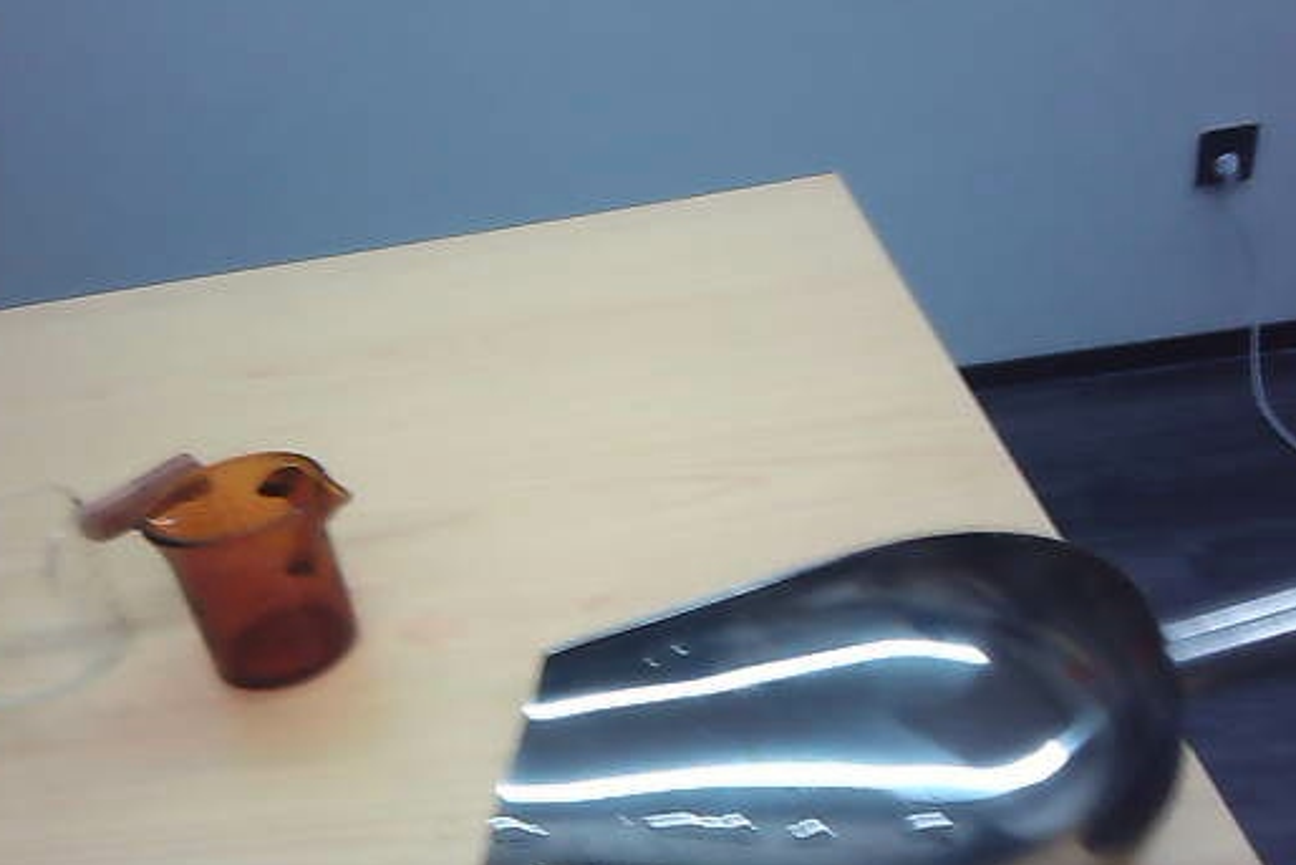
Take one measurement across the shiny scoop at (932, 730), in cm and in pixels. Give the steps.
Physical size ≈ 16.3 cm
Endpoints: (530, 700), (1181, 750)
Size in the image = √((1181 − 530)² + (750 − 700)²) = 653 px
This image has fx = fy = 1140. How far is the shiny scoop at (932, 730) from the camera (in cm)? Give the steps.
Distance from the camera = focal length × physical size / size in the image = 1140 × 16.3 / 653 = 28.5 cm
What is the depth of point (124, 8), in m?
1.588
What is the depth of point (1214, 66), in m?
1.731
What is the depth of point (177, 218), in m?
1.756
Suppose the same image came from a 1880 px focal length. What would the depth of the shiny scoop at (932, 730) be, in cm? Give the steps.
Distance from the camera = focal length × physical size / size in the image = 1880 × 16.3 / 653 = 46.9 cm
